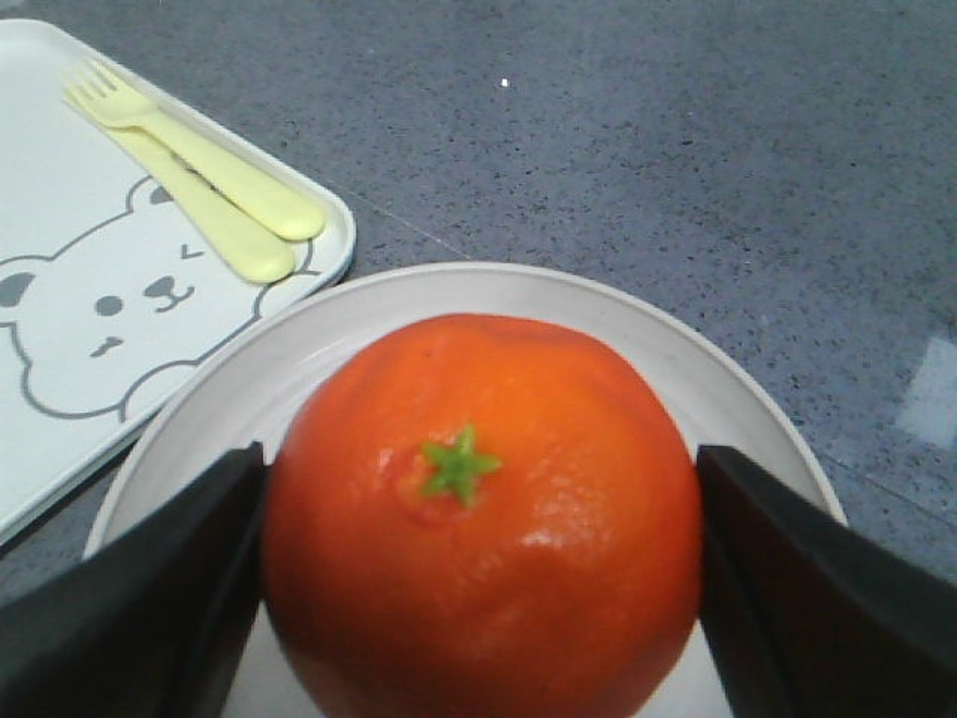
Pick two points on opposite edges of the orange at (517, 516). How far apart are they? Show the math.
Actual size ≈ 5.9 cm
Opposite edges: (266, 516), (699, 516)
Size in pixels = 699 − 266 = 433 px
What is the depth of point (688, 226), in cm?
30.5
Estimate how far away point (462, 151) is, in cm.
33.8
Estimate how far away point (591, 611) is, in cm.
8.4
